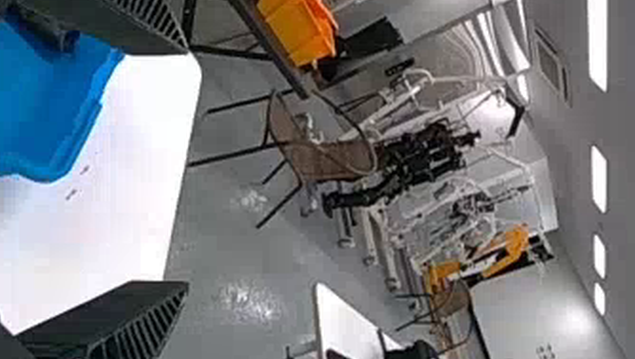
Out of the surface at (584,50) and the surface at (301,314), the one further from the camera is the surface at (584,50).
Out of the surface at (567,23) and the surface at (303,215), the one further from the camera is the surface at (567,23).
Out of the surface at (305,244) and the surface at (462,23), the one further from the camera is the surface at (462,23).
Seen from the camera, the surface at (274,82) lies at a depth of 11.4 ft.
